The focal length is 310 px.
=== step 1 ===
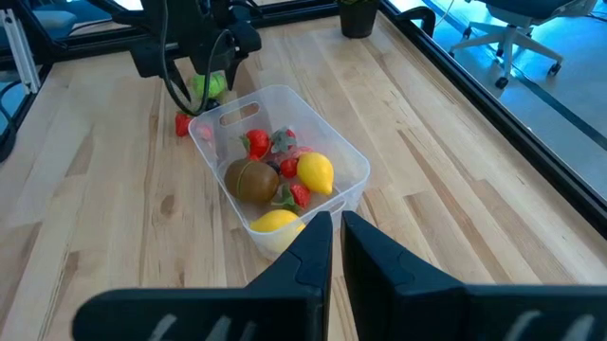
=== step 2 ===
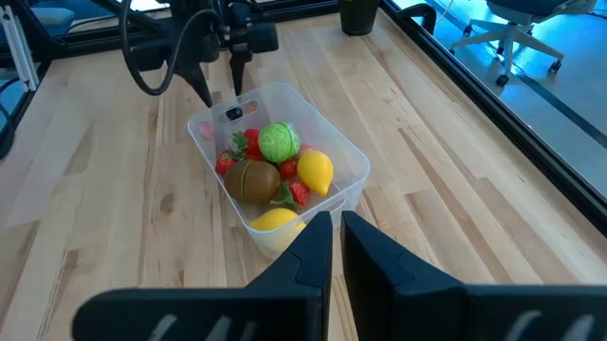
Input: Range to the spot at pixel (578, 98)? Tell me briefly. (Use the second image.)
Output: Estimated at 1762 mm.
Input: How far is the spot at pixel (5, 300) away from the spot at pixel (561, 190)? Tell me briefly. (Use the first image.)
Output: Roughly 644 mm in a straight line.
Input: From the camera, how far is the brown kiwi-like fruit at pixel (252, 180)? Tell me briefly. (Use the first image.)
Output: Somewhere near 353 mm.
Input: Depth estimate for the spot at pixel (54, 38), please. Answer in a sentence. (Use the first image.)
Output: It's roughly 635 mm from the lens.
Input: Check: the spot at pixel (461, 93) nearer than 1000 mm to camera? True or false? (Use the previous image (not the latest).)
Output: true
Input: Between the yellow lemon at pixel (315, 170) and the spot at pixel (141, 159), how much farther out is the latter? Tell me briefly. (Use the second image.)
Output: Looks like 115 mm.
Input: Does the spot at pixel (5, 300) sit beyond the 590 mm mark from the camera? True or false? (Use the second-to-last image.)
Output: false
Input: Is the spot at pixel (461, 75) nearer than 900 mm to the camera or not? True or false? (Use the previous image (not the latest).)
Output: true
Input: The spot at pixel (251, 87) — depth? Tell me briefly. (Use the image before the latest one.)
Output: Close to 550 mm.
